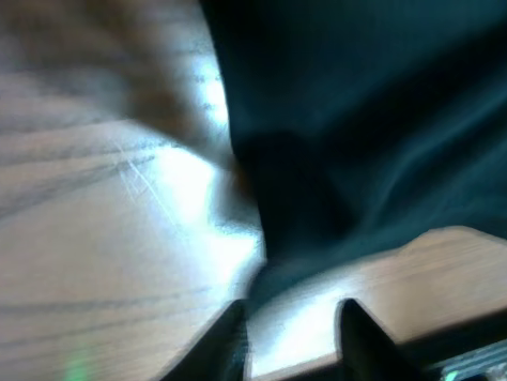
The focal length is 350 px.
Input: Could you tell me how far to the left or right the black garment near (426, 111) is from the fingers? (in centimetres) Just the number. Positive means right.
Output: 4.6
Input: In the robot's wrist image, does the tool tip move up or down to aim at the black garment near (426, 111)?
Output: up
Input: Along the gripper's forward direction, how far do the fingertips have left to the black garment near (426, 111)? (in centimetres) Just the number.
Output: 4.9
